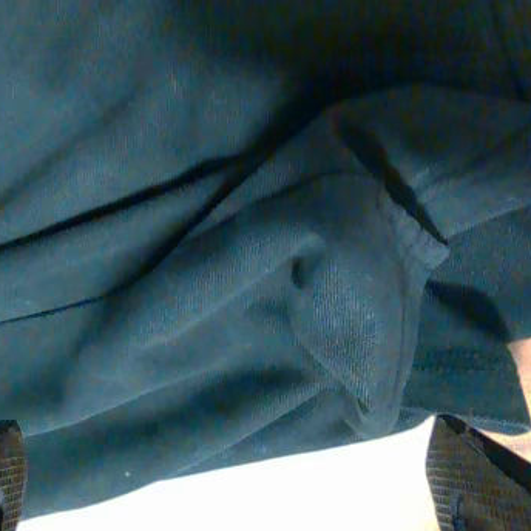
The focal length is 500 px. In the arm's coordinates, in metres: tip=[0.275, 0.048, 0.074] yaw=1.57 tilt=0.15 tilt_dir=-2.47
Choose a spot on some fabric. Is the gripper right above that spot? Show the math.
Fabric: at (184, 230)
Going straight down, the gripper lands at: (245, 313)
Gap right in the image ≈ -0.021 m
Gap up in the image ≈ 0.026 m
Image right, in the arm's axes = (cos(yaw), sin(yaw)) = (cos(1.57), sin(1.57)) = (0.001, 1.000)
Image up, in the arm's axes = (-sin(yaw), cos(yaw)) = (-1.000, 0.001)
Move = gap right × image right + gap up × image up = -0.021 × (0.001, 1.000) + 0.026 × (-1.000, 0.001) = (-0.026, -0.021) m
Goal = tip + move = (0.275, 0.048) + (-0.026, -0.021) = (0.249, 0.027) m
Length of the move = √((-0.026)² + (-0.021)²) = 0.033 m
Lined up (within 0.02 m)? 0.033 ≥ 0.02, so no
